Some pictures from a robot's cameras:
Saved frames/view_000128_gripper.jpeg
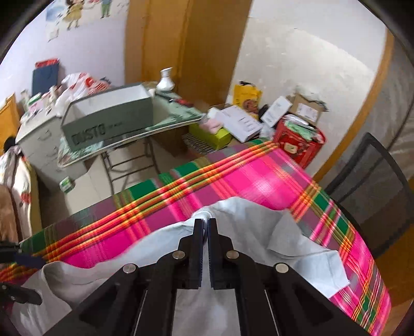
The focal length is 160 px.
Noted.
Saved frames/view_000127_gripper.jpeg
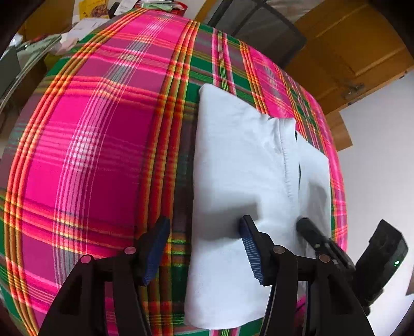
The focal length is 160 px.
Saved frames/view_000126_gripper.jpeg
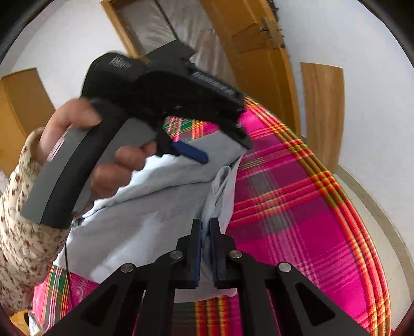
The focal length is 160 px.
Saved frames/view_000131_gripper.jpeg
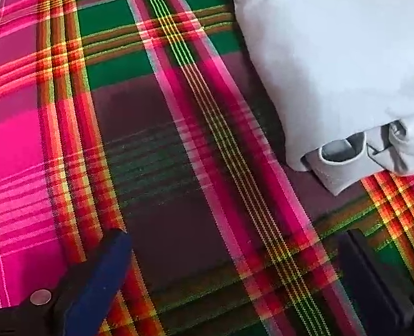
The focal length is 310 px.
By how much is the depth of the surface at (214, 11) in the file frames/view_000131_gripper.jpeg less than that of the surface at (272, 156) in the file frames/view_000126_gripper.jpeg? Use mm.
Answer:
27
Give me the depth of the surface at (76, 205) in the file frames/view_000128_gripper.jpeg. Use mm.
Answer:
838
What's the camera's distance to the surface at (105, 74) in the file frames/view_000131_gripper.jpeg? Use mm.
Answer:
149
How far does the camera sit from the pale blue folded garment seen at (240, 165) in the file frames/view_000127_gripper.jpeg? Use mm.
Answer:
146
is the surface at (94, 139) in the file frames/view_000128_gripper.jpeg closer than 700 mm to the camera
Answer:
Yes
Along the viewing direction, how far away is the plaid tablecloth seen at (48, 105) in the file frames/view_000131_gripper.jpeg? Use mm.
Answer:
140
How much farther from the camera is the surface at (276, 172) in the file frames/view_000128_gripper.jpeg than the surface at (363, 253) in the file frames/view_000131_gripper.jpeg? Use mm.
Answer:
207
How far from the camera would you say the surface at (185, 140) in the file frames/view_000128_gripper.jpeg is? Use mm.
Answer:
1059
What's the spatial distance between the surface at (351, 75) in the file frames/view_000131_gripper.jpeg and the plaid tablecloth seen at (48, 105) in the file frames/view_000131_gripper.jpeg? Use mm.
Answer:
140
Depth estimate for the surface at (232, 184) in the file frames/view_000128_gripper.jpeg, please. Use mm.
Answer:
256
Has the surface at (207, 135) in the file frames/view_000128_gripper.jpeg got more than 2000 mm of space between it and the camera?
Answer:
No
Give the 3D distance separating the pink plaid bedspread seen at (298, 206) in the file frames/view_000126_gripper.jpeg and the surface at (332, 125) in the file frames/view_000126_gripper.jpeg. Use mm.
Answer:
889
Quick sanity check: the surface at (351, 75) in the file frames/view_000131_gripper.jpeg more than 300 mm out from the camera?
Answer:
No
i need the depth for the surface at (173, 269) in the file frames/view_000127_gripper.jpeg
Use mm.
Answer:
114
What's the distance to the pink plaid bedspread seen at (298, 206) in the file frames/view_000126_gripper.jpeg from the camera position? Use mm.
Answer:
138
